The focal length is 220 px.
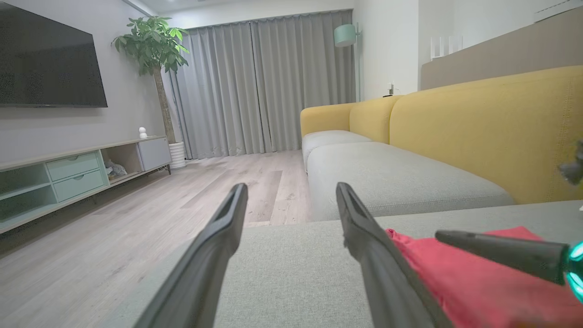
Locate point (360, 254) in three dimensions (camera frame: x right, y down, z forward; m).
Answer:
(0.025, 0.029, 0.080)

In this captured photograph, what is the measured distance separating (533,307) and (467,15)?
1965 mm

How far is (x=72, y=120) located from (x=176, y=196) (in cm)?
112.5

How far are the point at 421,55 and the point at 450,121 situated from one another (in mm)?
995

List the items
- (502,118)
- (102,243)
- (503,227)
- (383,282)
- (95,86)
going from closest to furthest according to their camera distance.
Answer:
(383,282)
(503,227)
(502,118)
(102,243)
(95,86)

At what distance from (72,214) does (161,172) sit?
48.81 inches

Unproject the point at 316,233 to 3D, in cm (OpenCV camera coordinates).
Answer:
(4.9, 11.7, 43.5)

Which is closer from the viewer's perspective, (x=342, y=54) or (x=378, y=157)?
(x=378, y=157)

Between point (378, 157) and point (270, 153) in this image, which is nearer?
point (378, 157)

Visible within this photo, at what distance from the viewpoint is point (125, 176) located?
2.171 m

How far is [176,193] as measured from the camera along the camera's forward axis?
1.993 m

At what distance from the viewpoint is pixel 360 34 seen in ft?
9.503

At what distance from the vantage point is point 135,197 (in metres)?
2.001

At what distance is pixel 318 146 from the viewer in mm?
1709

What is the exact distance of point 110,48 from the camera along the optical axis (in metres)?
2.314

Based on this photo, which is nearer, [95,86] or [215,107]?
[95,86]

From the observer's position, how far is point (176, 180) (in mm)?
2454

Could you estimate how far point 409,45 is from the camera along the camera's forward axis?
174.0cm

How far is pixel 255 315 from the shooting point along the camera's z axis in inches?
10.18

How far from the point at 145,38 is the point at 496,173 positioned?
327.5 cm

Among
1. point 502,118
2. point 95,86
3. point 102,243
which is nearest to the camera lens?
point 502,118

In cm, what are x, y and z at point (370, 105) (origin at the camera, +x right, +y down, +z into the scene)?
(70.8, -60.8, 196.0)

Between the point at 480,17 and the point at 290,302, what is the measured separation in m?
1.954
